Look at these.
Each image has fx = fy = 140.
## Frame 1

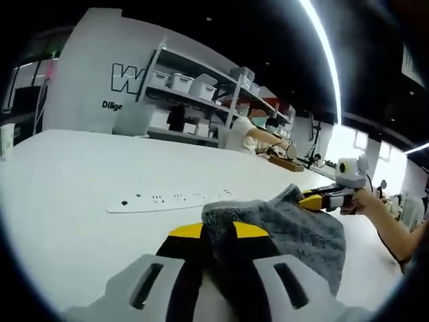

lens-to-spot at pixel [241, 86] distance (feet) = 7.5
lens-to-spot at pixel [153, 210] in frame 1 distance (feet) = 0.6
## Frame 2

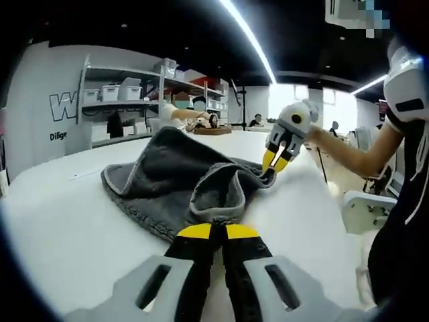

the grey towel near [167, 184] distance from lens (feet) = 0.7
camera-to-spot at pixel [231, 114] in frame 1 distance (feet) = 7.7
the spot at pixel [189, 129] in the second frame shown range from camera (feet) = 5.6
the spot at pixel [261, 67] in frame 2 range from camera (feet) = 12.5
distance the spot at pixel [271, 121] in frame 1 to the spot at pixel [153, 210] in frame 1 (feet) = 7.0
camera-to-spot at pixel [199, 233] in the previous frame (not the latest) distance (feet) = 0.3
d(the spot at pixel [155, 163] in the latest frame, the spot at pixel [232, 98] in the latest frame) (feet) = 20.0
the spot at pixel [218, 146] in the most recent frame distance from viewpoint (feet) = 2.3
